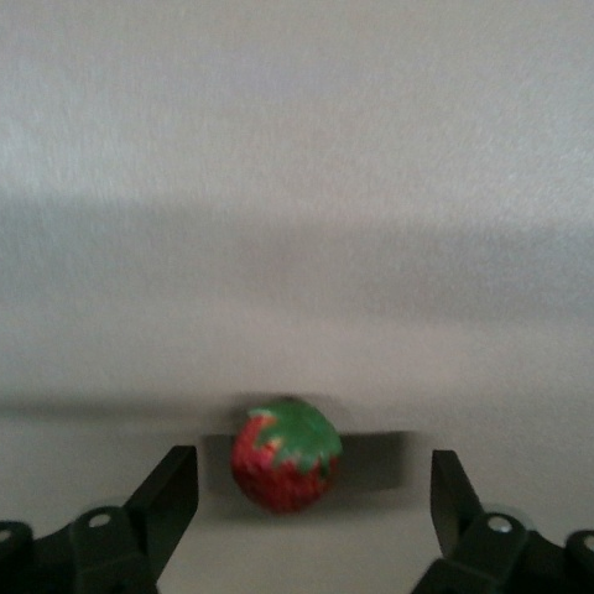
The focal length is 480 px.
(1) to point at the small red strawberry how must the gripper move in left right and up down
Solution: left: 0.006 m, up: 0.023 m
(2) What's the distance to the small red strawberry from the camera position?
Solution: approximately 0.137 m
